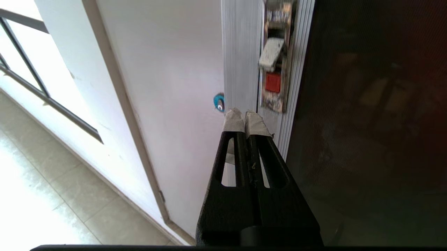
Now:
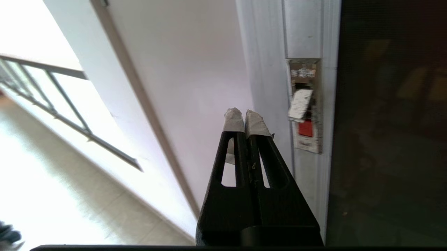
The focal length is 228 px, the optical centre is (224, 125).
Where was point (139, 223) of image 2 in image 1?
[94, 197]
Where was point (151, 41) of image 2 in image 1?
out of view
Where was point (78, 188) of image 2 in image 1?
[27, 155]
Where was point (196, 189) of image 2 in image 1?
[157, 165]
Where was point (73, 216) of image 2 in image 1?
[17, 184]
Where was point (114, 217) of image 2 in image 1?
[67, 188]
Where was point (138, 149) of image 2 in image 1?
[100, 117]
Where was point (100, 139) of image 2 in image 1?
[58, 103]
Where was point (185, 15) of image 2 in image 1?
out of view
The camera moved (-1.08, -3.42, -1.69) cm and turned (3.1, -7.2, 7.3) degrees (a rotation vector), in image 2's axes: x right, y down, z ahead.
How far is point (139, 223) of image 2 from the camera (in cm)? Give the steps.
In image 1: (94, 197)
Lens distortion: small
With the camera's turn undone = (94, 197) rotated by (-3.1, 7.2, -7.3) degrees = (138, 220)
Shift in y = 220 - 223 = -3 px, too small to triangulate
Estimated depth ≈ 184.4 cm
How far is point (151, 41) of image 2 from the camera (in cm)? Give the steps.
In image 1: out of view, so can't triangulate
Estimated depth ≈ 62.2 cm
